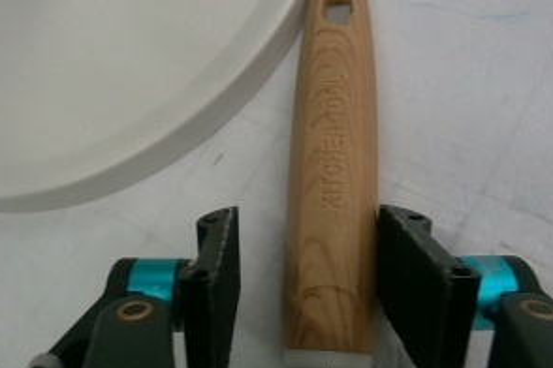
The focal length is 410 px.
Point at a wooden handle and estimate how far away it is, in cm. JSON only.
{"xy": [330, 263], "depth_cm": 9.9}
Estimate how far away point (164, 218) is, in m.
0.127
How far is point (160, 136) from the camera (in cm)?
12.1
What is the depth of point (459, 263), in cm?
6.8
